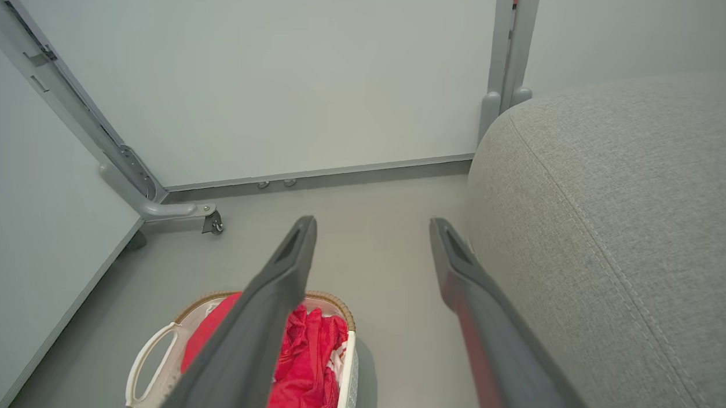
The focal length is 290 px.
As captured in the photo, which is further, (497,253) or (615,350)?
(497,253)

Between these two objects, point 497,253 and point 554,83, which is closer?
point 497,253

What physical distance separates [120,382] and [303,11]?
0.803 m

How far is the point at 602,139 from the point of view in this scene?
0.907ft

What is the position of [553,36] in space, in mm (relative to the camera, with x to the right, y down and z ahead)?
(377, -332, 552)

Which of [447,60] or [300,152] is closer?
[447,60]

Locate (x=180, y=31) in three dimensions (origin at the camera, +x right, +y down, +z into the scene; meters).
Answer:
(-0.375, -0.356, 0.570)

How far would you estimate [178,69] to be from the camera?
62.4cm

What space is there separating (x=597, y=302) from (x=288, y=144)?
27.22 inches

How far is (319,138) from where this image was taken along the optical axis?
731mm

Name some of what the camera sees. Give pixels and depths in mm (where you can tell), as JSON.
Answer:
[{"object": "clothing", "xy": [307, 359], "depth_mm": 386}, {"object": "seat", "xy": [617, 214], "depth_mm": 224}, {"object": "basket", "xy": [148, 364]}]

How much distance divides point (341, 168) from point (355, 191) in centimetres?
8.0

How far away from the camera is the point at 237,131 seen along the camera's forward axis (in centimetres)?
72.8

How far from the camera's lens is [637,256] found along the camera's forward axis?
0.653 ft

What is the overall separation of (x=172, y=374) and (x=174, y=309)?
0.864 feet

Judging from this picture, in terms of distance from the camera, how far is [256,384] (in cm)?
6.1

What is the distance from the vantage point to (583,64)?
582mm

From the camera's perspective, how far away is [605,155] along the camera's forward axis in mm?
262
